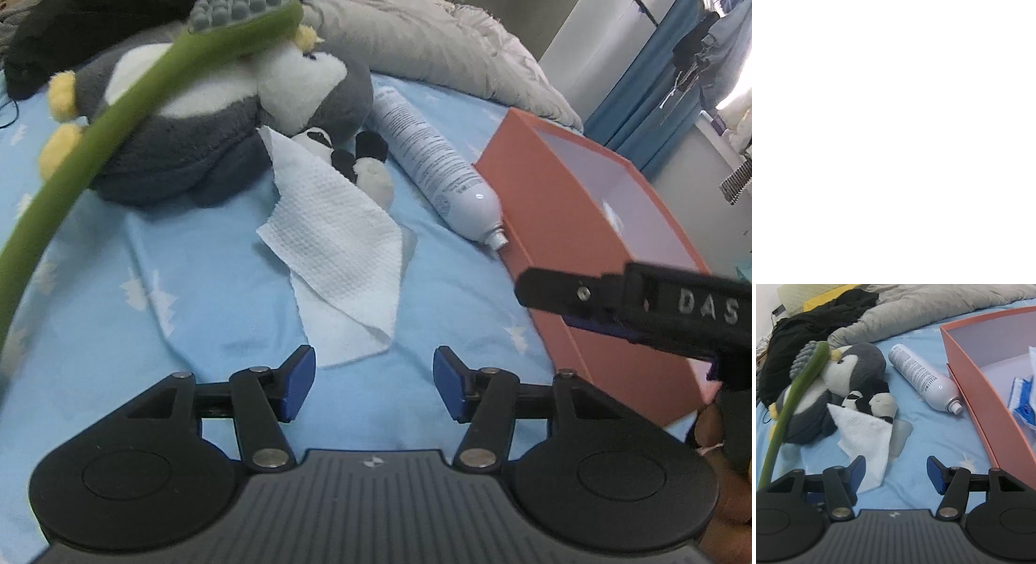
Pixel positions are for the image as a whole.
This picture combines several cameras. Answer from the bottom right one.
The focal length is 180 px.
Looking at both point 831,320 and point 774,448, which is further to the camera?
point 831,320

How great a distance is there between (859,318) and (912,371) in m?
0.344

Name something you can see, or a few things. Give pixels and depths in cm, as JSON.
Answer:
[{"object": "white spray can", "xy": [925, 379], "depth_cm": 31.5}, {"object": "small panda plush", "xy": [868, 404], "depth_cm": 33.5}, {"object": "grey duvet", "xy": [916, 302], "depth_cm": 47.8}, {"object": "green-stemmed soft flower", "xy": [794, 401], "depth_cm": 33.9}, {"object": "blue bed sheet", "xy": [929, 436], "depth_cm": 29.8}, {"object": "orange box", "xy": [990, 401], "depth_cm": 17.5}]

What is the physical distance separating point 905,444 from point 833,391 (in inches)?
7.45

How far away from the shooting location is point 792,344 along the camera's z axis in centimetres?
48.4

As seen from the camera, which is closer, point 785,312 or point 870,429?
point 870,429

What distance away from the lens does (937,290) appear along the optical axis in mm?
474

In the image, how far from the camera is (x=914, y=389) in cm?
37.6

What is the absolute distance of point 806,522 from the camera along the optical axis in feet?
0.156

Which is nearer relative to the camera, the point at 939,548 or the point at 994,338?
the point at 939,548

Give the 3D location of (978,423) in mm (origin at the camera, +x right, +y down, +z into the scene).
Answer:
(119, 0, 244)

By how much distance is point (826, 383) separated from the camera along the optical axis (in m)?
0.360

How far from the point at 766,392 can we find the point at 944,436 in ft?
2.027

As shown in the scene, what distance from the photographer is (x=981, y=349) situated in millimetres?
320

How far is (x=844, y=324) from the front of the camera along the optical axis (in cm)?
52.9

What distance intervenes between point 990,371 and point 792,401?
42.1 cm

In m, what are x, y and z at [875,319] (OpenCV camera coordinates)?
(-0.066, -0.326, 0.506)

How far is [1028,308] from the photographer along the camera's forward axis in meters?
0.248
